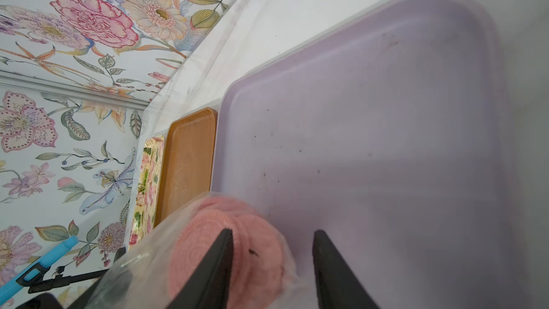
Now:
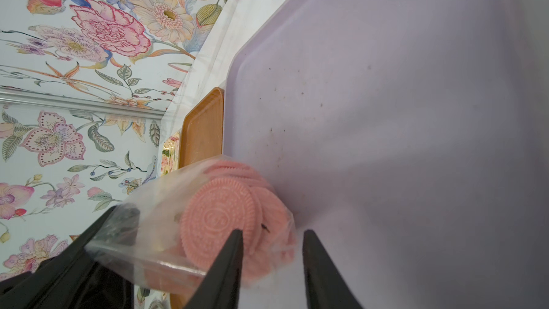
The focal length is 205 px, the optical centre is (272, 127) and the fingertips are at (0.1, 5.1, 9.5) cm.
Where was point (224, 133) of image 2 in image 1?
[215, 161]
